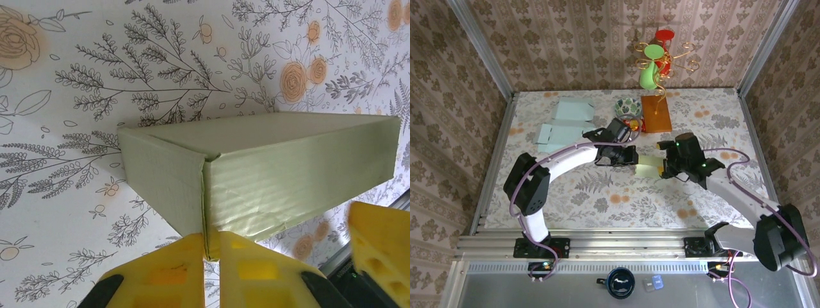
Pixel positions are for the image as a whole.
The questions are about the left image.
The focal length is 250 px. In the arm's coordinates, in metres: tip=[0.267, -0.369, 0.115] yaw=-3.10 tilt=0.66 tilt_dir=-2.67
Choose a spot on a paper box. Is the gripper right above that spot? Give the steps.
Paper box: at (275, 164)
Spot straight below the gripper: (176, 218)
Gap right in the picture ≈ 0.032 m
Gap up in the picture ≈ 0.028 m
Picture right, in the arm's axes = (cos(yaw), sin(yaw)) = (cos(-3.10), sin(-3.10)) = (-0.999, -0.042)
Picture up, in the arm's axes = (-sin(yaw), cos(yaw)) = (0.042, -0.999)
Move = gap right · picture right + gap up · picture up = 0.032 · (-0.999, -0.042) + 0.028 · (0.042, -0.999) = (-0.031, -0.029) m
Goal = tip + move = (0.267, -0.369) + (-0.031, -0.029) = (0.236, -0.398) m
Length of the move = √((-0.031)² + (-0.029)²) = 0.042 m
Lined up (within 0.02 m)? 0.042 ≥ 0.02, so no
